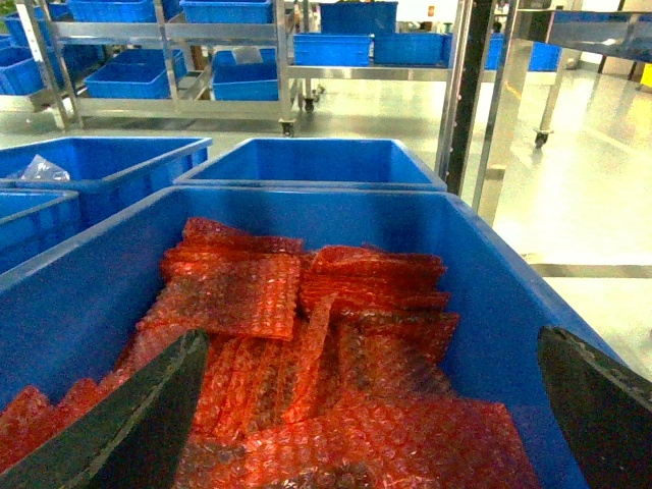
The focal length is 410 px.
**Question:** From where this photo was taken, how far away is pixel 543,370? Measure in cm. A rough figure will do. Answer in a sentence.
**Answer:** The distance between the lens and pixel 543,370 is 10 centimetres.

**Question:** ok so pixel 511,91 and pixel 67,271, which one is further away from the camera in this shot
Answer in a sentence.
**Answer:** Between pixel 67,271 and pixel 511,91, the one that lies farther from the camera is pixel 511,91.

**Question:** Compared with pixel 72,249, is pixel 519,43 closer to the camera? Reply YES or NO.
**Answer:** NO

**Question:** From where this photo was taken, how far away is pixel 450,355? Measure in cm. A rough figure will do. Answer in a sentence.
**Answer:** The distance between the lens and pixel 450,355 is 39 centimetres.

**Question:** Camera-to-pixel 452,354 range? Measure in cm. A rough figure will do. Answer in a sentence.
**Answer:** Measured from the camera, pixel 452,354 is 38 centimetres away.

